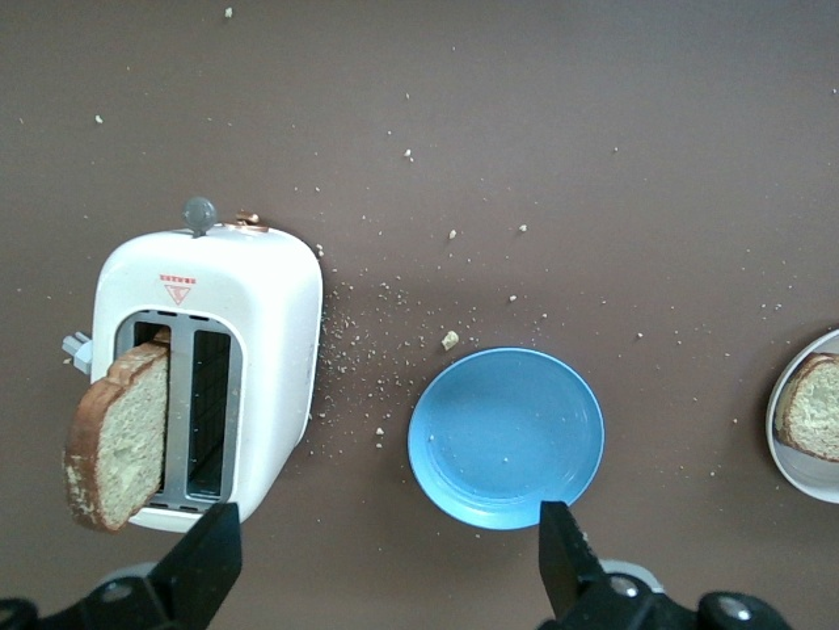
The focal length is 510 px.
Input: Hand placement for shoving the toaster toward the gripper: right or left side of it, from the camera's view?
A) left
B) right
Output: A
Input: From the camera's view, which way should the gripper move to reach the toaster: left or right?
A) right
B) left
Output: B
